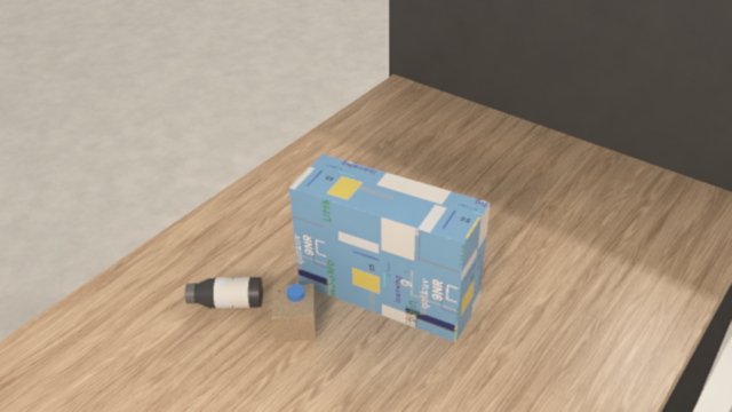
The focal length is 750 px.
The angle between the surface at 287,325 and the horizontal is 90 deg.
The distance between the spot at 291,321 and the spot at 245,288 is 4 inches.
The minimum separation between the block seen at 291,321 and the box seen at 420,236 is 1 inch.
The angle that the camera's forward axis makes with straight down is 51 deg.
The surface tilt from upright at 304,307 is 89 deg.
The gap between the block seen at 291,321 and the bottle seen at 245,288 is 1 inch.
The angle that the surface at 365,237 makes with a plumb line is 0 deg.
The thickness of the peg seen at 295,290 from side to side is 1 inch.
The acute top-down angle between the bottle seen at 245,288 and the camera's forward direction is 89 deg.
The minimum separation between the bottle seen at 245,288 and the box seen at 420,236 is 2 inches.
